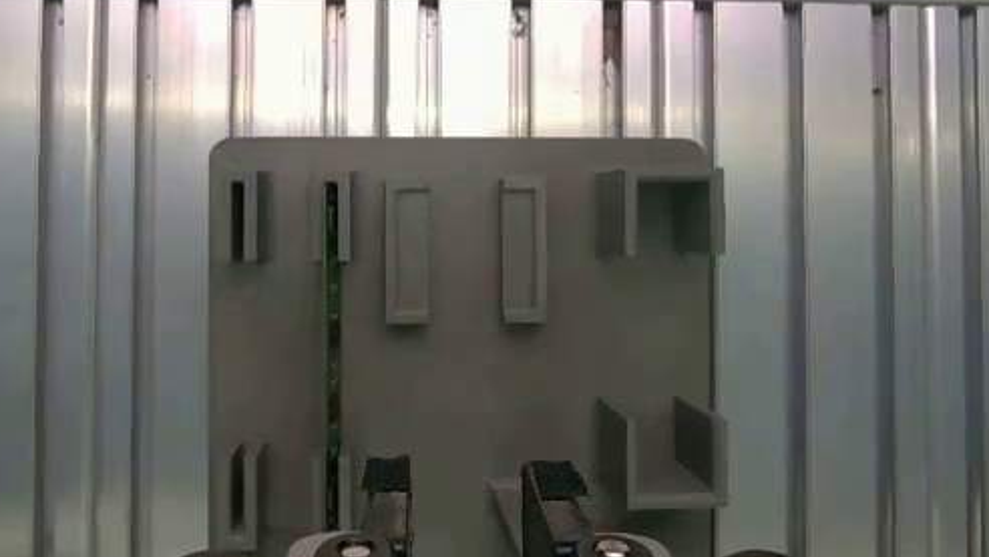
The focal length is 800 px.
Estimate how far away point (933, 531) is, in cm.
33.9
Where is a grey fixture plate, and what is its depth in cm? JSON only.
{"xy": [527, 290], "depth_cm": 32.1}
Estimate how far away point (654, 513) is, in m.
0.330
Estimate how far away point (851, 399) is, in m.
0.340
